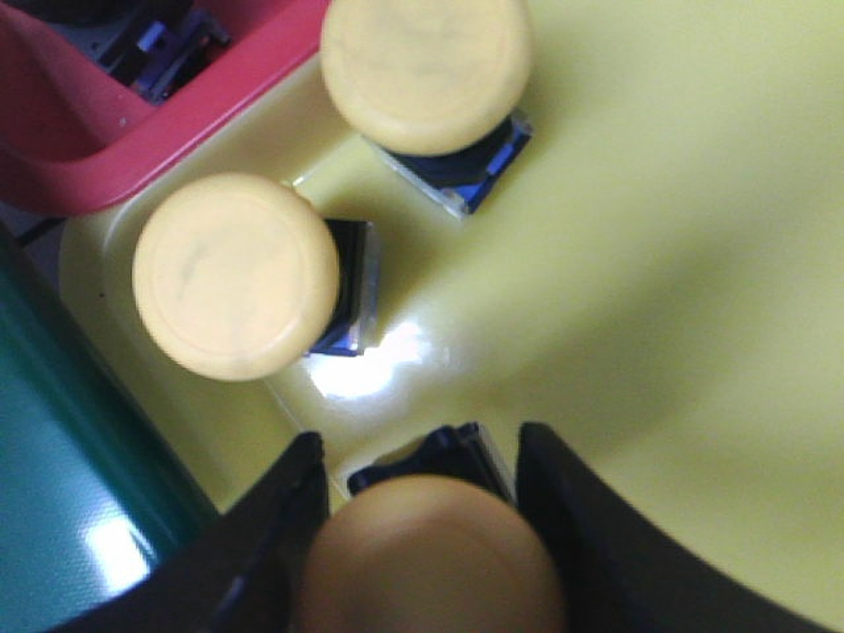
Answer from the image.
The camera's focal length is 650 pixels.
Question: If something struck the yellow plastic tray located at 640,296 on its left as seen in the photo, would the yellow plastic tray located at 640,296 move toward the edge or the middle of the frame?
Answer: The edge

Question: If this photo were printed on thin paper and viewed from the front, which side would the yellow button located at 235,273 be on, right or left?
Answer: Left

